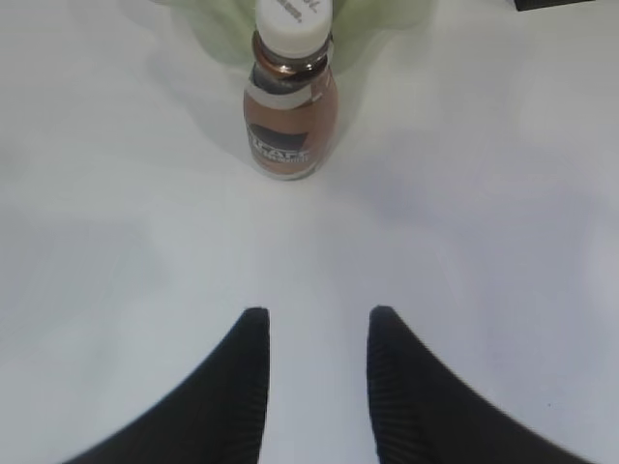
[request] depth of the coffee @ (x=288, y=116)
[reply] 25.4 centimetres
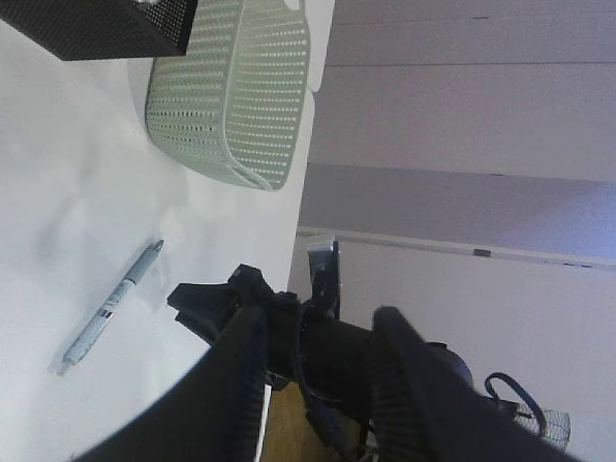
[request] depth of the pen holder @ (x=94, y=16)
[reply] 30.9 centimetres
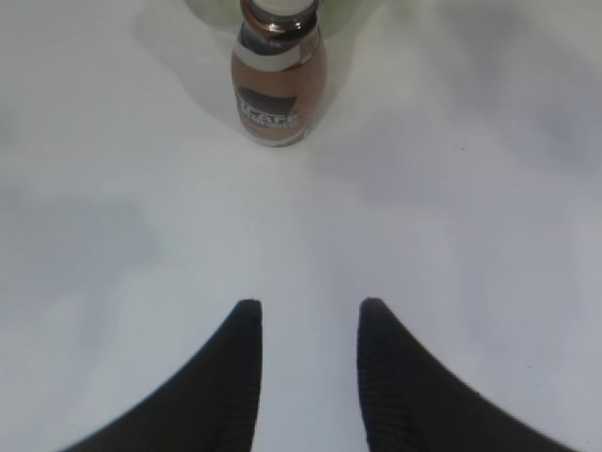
[request] depth of the spot at (x=483, y=108)
[reply] 36.0 centimetres
